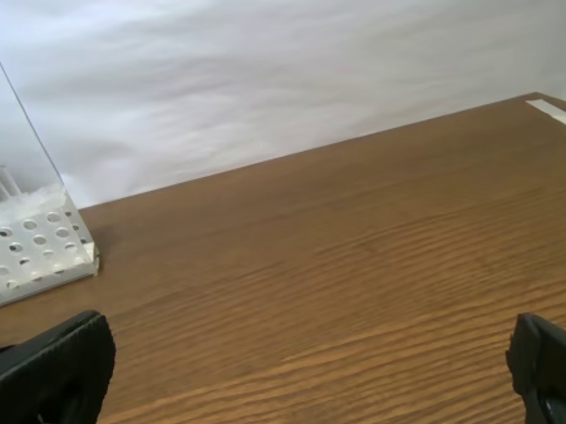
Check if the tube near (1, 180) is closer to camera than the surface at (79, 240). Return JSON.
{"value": false}
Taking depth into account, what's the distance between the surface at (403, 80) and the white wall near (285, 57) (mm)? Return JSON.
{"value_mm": 190}
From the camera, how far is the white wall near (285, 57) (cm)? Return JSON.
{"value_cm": 57.7}
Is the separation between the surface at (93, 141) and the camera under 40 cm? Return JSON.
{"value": false}
